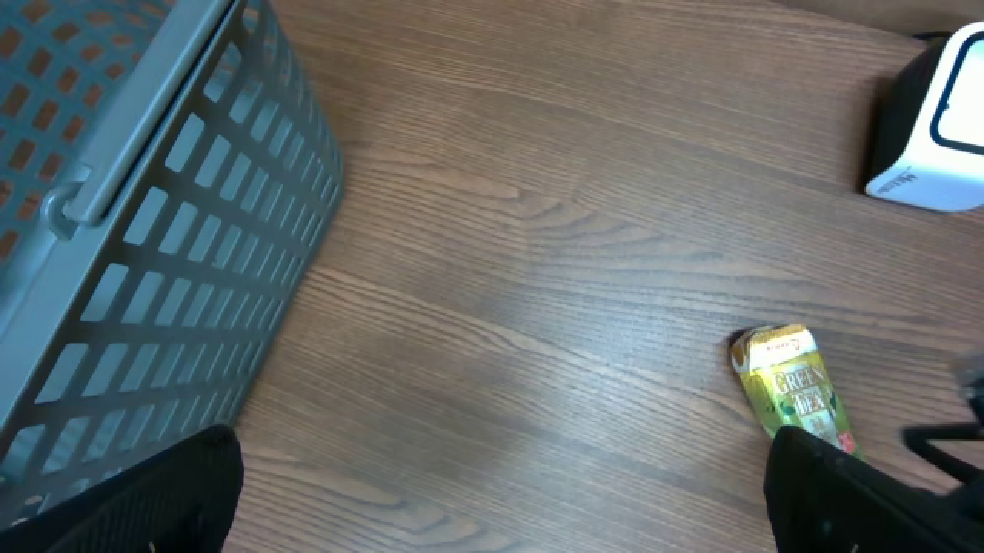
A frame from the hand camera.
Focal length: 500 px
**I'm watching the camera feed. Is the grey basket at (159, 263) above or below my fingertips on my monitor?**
In the picture, the grey basket at (159, 263) is above the fingertips.

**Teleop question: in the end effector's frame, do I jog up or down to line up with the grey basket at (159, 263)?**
To aim directly at the grey basket at (159, 263), the end effector must shift, in its own frame, down.

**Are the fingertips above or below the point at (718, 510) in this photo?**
The fingertips appear above the point at (718, 510) in the photo.

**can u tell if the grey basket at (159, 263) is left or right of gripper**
The grey basket lies to the gripper's left.

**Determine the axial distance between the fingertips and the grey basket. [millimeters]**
The fingertips would draw even with the grey basket after a forward move of 142 mm.

